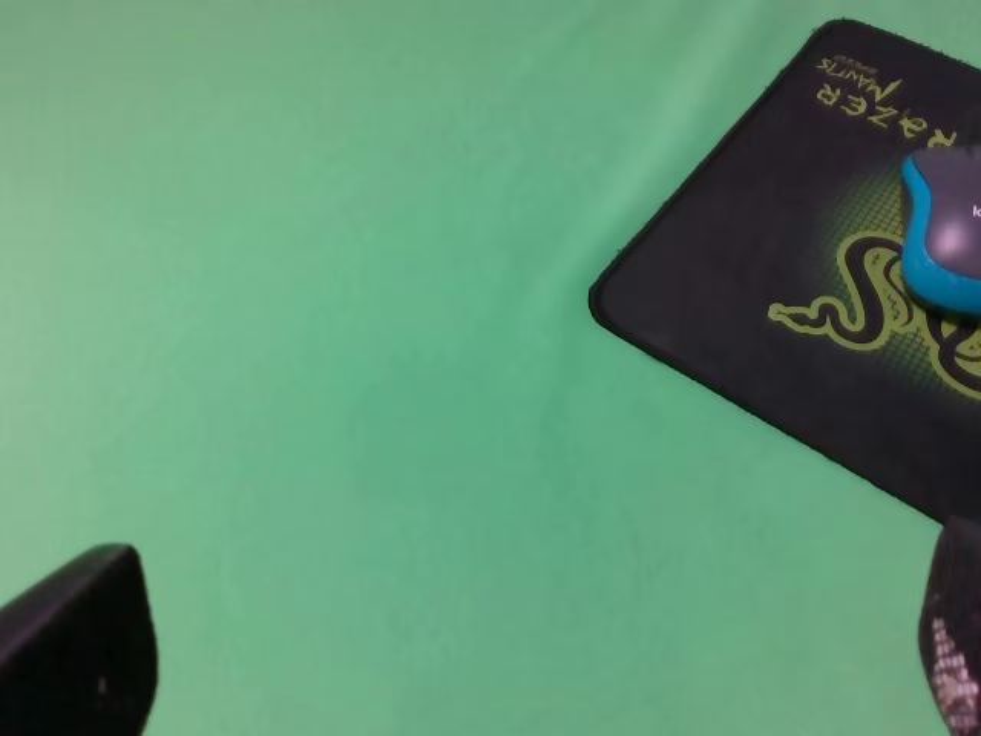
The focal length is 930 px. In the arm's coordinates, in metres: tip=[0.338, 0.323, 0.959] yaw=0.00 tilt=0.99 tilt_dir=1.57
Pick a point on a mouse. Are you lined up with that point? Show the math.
Mouse: at (951, 230)
Going straight down, the gripper lands: below the picture
Error right in the picture ≈ 0.191 m
Error up in the picture ≈ 0.227 m
Picture right, in the arm's axes = (cos(yaw), sin(yaw)) = (cos(0.00), sin(0.00)) = (1.000, 0.000)
Picture up, in the arm's axes = (-sin(yaw), cos(yaw)) = (0.000, 1.000)
Move = error right × picture right + error up × picture up = 0.191 × (1.000, 0.000) + 0.227 × (0.000, 1.000) = (0.191, 0.227) m
Target = tip + move = (0.338, 0.323) + (0.191, 0.227) = (0.529, 0.550) m
Length of the move = √(0.191² + 0.227²) = 0.297 m
Lined up (within 0.02 m)? 0.297 ≥ 0.02, so no
